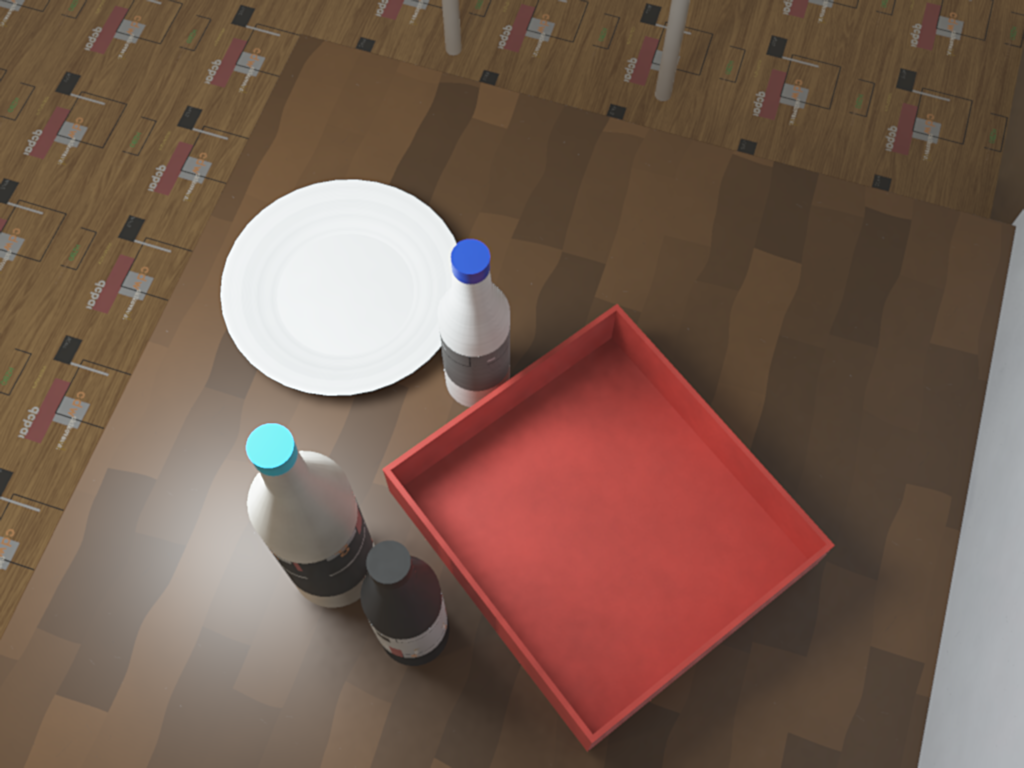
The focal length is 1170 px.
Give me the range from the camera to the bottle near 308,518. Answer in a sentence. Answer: By my estimate, the bottle near 308,518 is 32.4 inches from the camera.
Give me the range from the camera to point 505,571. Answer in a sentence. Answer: By my estimate, point 505,571 is 40.3 inches from the camera.
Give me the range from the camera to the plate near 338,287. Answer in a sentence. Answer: By my estimate, the plate near 338,287 is 44.6 inches from the camera.
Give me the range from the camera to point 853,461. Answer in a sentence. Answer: By my estimate, point 853,461 is 42.0 inches from the camera.
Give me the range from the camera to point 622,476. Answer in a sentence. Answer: By my estimate, point 622,476 is 41.7 inches from the camera.
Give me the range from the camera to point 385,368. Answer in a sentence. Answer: By my estimate, point 385,368 is 42.8 inches from the camera.
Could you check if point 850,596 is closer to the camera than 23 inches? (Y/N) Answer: N
